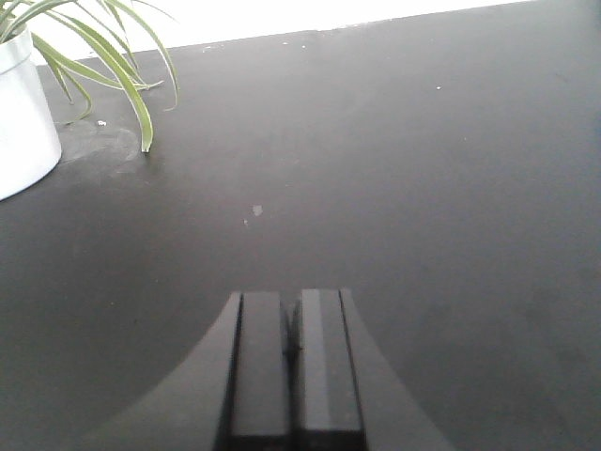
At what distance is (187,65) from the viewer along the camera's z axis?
0.694 metres

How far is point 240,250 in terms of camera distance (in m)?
0.341

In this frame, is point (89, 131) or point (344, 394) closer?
point (344, 394)

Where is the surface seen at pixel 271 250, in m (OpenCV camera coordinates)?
(-0.014, 0.032, 0.336)

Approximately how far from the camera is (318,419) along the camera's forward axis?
0.251 feet

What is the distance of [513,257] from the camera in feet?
0.972

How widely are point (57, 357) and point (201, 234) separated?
12.8 centimetres

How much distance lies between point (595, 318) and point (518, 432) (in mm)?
87

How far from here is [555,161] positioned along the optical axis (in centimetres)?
37.3

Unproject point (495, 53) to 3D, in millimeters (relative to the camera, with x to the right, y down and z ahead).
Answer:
(251, -189, 569)

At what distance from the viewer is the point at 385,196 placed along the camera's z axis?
1.206 feet

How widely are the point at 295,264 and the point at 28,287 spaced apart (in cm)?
19.6

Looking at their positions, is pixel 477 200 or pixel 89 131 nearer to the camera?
pixel 477 200

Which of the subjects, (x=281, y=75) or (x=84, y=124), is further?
(x=281, y=75)

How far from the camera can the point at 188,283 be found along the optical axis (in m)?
0.320

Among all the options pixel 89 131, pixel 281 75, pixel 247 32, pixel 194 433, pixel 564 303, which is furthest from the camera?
pixel 247 32

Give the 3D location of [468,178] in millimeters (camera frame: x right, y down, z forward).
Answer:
(142, -22, 371)

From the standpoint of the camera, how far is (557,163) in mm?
370

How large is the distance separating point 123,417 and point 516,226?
307 millimetres

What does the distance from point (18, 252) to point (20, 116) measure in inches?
5.25

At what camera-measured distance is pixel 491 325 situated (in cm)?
25.8

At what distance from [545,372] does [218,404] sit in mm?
214

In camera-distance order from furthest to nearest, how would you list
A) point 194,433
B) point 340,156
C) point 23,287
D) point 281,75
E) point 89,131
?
1. point 281,75
2. point 89,131
3. point 340,156
4. point 23,287
5. point 194,433
